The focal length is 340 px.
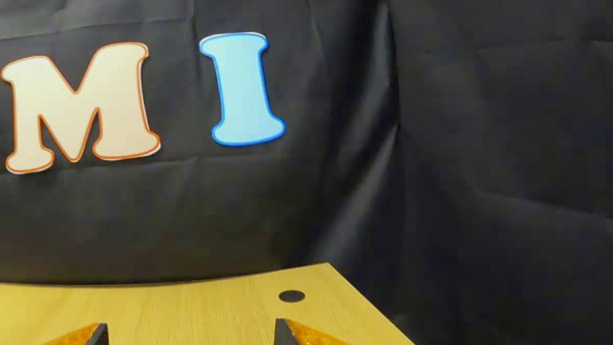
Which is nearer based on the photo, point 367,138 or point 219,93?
point 219,93

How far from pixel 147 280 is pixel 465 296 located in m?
0.804

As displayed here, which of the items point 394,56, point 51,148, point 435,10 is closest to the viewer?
point 51,148

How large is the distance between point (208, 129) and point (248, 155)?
0.113m

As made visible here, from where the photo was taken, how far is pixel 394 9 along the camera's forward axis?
0.854 meters

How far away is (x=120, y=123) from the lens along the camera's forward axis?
64.9 centimetres

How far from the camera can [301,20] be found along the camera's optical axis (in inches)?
32.14

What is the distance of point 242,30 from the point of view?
0.759m

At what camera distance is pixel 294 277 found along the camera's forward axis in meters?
0.749

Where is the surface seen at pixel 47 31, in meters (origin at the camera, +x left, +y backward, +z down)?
(0.596, -0.568, -0.422)

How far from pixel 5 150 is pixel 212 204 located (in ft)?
1.730

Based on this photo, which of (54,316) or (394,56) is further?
(394,56)

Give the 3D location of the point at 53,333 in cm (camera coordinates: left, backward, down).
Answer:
(45.3, -42.8, 36.0)

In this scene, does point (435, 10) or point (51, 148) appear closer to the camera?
point (51, 148)

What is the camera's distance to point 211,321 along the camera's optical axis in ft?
1.812

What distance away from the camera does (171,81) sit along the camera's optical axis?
0.694m

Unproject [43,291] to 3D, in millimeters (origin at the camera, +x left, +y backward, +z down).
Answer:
(614, -574, 341)

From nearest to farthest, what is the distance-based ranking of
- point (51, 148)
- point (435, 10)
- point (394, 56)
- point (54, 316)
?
1. point (54, 316)
2. point (51, 148)
3. point (435, 10)
4. point (394, 56)

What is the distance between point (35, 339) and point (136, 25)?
0.839 m

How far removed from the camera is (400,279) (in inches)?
36.20

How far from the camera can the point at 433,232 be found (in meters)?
0.822

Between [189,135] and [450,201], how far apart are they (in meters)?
0.649

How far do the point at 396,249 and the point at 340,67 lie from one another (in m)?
0.568
